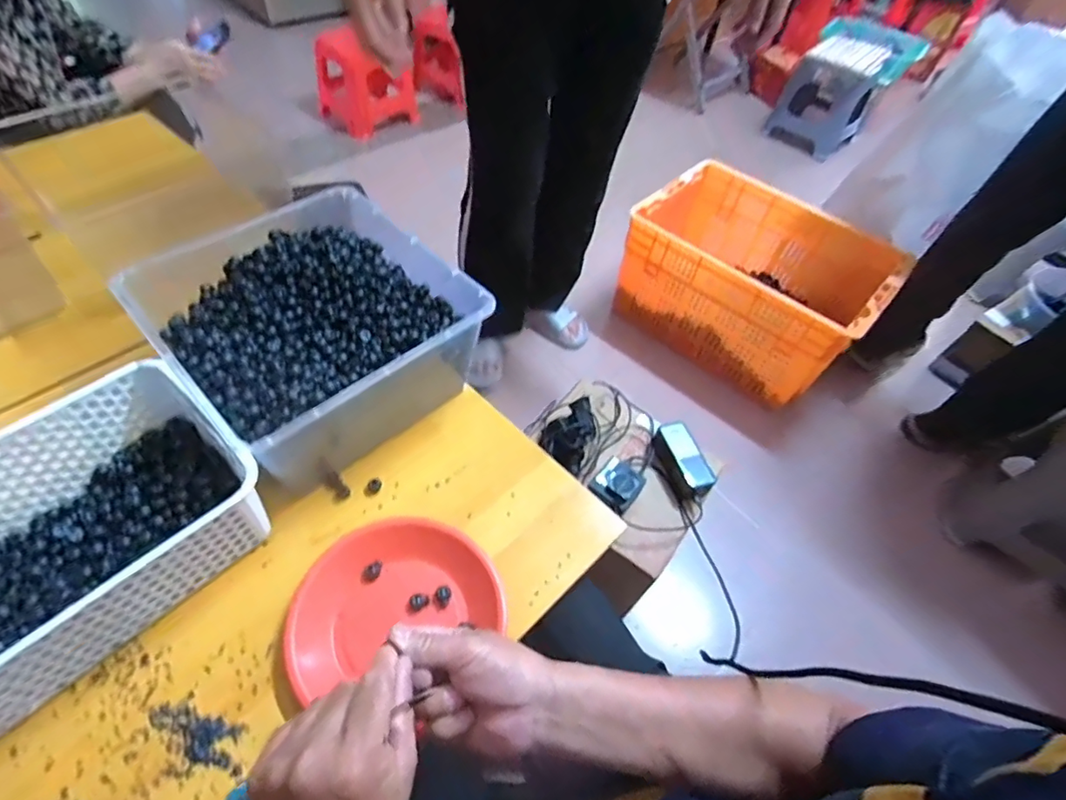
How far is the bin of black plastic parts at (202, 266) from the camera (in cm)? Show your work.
Edge pixels: (201, 403), (427, 246)
Physical size ~ 32.5 cm
Size in the image = sqrt((427 - 201)**2 + (403 - 246)**2) = 275 px
Focal length ~ 530 px
Distance = focal length * physical size / size in the image = 530 * 32.5 / 275 = 62.6 cm
